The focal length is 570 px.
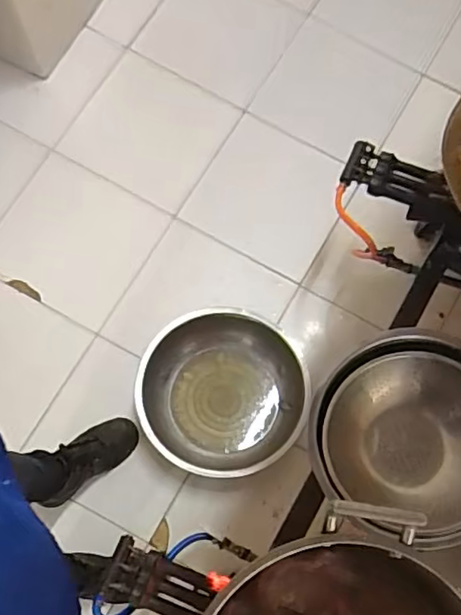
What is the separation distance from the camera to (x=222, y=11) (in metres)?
1.818

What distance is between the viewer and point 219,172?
166.1cm

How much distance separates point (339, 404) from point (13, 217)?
3.284ft

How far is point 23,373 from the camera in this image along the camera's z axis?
145.9cm

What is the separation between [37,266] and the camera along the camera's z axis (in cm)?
155.4

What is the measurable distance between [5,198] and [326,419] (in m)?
1.140

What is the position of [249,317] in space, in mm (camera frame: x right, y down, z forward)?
(48, 33, 1389)

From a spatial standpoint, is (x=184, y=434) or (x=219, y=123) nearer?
(x=184, y=434)

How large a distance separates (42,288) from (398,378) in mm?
945

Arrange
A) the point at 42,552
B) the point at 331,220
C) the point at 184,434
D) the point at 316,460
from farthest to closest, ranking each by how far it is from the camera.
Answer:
1. the point at 331,220
2. the point at 184,434
3. the point at 316,460
4. the point at 42,552

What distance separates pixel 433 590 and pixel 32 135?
1.480 m

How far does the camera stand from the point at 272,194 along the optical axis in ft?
5.305

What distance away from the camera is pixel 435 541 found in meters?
0.931

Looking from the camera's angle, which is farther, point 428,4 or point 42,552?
point 428,4

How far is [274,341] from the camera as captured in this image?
1.396m

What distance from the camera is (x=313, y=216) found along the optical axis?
1561 millimetres

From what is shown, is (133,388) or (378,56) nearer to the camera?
(133,388)

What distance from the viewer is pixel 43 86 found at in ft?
5.565

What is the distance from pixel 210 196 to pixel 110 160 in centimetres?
28.2

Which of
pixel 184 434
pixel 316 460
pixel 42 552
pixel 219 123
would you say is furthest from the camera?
pixel 219 123

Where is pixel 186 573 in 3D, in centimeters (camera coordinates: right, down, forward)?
(-8.1, 48.5, 97.1)

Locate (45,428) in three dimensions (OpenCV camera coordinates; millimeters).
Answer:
(-455, 305, 1406)

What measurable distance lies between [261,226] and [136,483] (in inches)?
29.23
